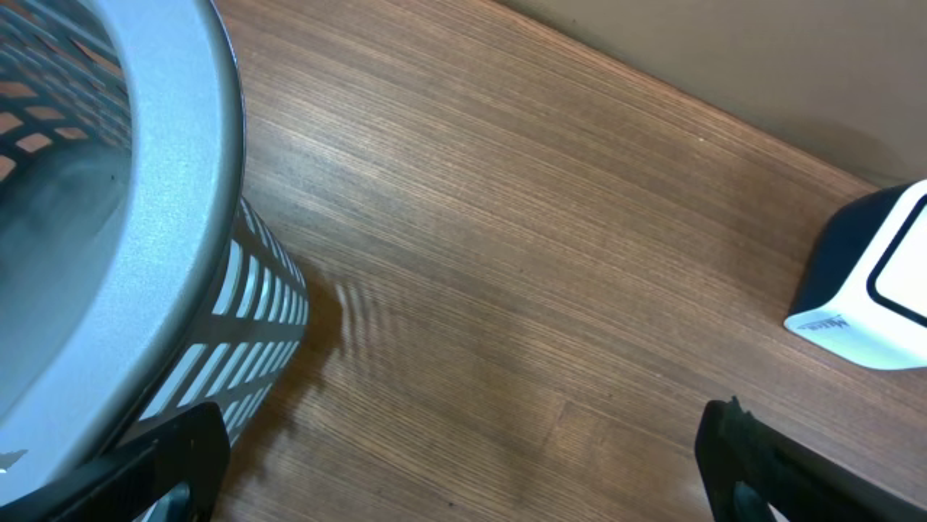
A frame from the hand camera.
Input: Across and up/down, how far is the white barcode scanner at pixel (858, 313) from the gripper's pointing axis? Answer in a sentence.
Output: Shift 273 millimeters to the right and 101 millimeters down.
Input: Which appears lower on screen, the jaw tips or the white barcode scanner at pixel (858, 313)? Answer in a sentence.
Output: In the photo, the jaw tips appear lower than the white barcode scanner at pixel (858, 313).
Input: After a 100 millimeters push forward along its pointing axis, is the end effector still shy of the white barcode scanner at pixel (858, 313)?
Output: yes
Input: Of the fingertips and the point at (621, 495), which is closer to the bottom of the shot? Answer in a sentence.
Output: The point at (621, 495) is closer to the bottom edge than the fingertips.
